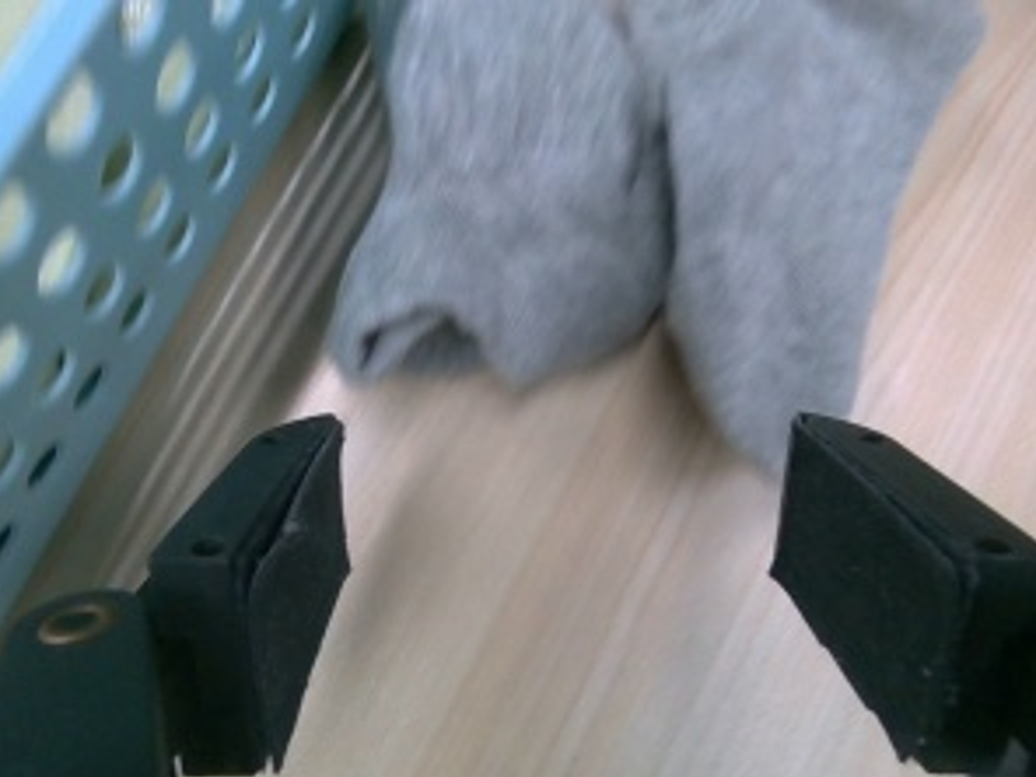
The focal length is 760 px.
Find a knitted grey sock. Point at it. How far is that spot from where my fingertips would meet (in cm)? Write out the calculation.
Where the fingertips would meet: pixel (555, 470), depth ~ 11.4 cm
Knitted grey sock: pixel (509, 267), depth ~ 13.7 cm
Forward = object depth - fingertip depth = 13.7 - 11.4 = 2.3 cm
Right of the fingertips ~ -0.6 cm
Down from the fingertips ~ -3.5 cm
Total distance = sqrt(forward**2 + right**2 + down**2) = sqrt(2.3**2 + (-0.6)**2 + (-3.5)**2) = 4.2 cm
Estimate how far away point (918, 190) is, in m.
0.177
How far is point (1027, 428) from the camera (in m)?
0.175
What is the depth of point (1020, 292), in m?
0.177
